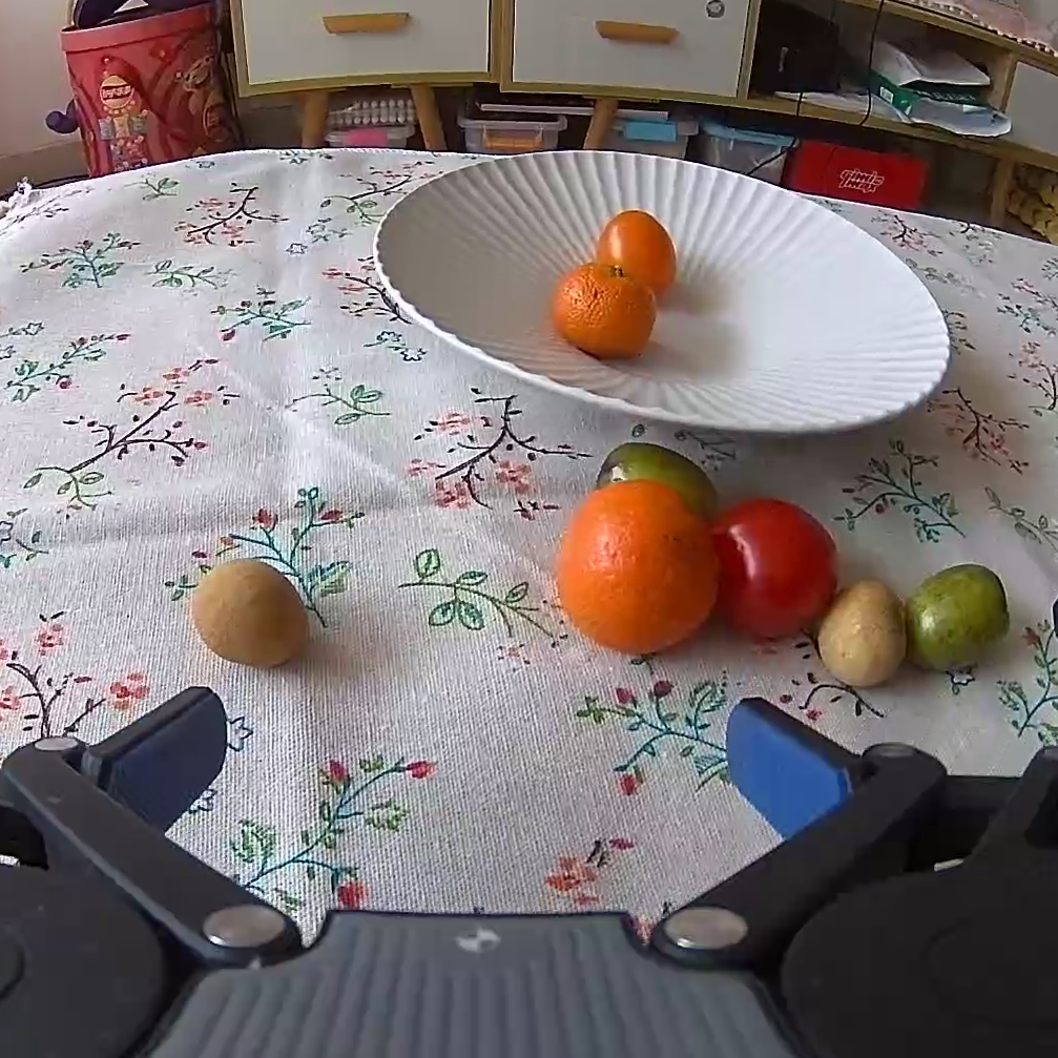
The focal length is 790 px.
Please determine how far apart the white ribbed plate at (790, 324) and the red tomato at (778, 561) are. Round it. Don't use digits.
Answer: fourteen centimetres
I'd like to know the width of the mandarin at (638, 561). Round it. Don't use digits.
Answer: four centimetres
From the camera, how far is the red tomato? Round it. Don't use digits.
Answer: eighteen centimetres
